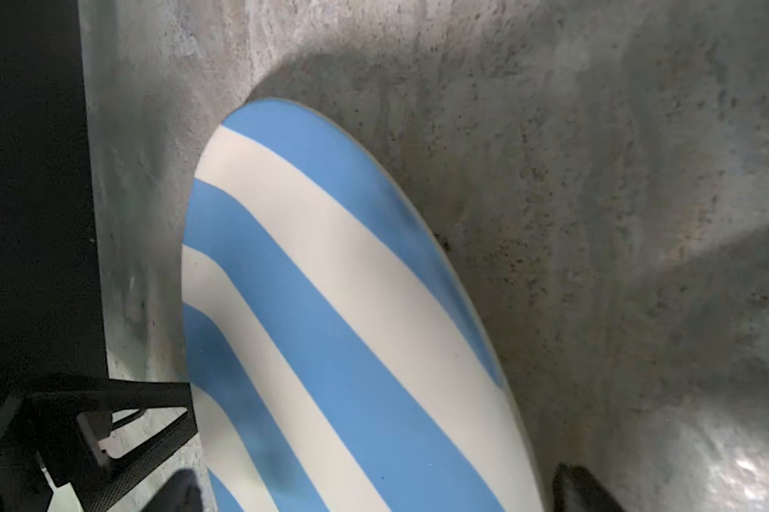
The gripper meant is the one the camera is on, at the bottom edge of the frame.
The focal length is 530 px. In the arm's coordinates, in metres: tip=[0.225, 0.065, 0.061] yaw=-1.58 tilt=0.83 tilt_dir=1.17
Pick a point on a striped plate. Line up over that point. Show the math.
Striped plate: pixel (280, 256)
Going straight down, the gripper lands at: (525, 380)
Offset right in the picture ≈ -0.074 m
Offset up in the picture ≈ 0.018 m
Picture right, in the arm's axes = (cos(yaw), sin(yaw)) = (cos(-1.58), sin(-1.58)) = (-0.009, -1.000)
Picture up, in the arm's axes = (-sin(yaw), cos(yaw)) = (1.000, -0.009)
Move = offset right * picture right + offset up * picture up = -0.074 * (-0.009, -1.000) + 0.018 * (1.000, -0.009) = (0.019, 0.074) m
Goal = tip + move = (0.225, 0.065) + (0.019, 0.074) = (0.244, 0.139) m
Distance to move = sqrt(0.019^2 + 0.074^2) = 0.076 m
Lined up already (within 0.02 m)? 0.076 >= 0.02, so no
